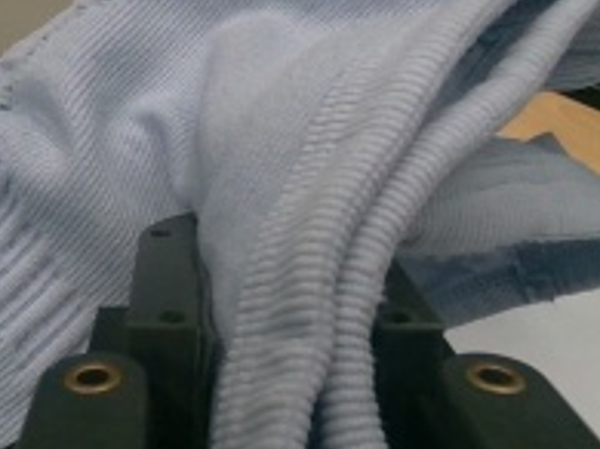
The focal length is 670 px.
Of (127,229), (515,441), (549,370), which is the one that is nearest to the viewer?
(515,441)

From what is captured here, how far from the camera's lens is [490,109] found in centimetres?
9.5

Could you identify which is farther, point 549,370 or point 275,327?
point 549,370

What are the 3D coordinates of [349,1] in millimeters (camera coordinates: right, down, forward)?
(10, -49, 151)

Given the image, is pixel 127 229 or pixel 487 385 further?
pixel 127 229

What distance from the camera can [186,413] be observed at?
75 mm

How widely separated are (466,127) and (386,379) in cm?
3.5

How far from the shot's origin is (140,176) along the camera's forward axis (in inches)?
5.75

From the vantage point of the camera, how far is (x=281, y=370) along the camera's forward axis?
75 mm

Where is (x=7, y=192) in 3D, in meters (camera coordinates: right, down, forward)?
(-0.070, -0.008, 0.151)

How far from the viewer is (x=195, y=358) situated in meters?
0.08

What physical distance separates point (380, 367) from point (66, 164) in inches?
3.66

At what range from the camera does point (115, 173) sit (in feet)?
0.48

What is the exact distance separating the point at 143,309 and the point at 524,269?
0.323 feet

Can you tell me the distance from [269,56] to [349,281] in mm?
68

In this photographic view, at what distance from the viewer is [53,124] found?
0.481 ft

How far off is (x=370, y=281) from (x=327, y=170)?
0.050 feet

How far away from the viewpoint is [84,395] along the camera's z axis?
65 millimetres

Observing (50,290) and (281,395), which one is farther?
(50,290)

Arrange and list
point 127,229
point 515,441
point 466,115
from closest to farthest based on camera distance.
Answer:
point 515,441
point 466,115
point 127,229

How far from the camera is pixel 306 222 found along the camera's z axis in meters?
0.08

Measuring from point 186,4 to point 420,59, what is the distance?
74 millimetres

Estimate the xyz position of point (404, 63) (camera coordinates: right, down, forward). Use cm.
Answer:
(1.4, -2.2, 9.4)
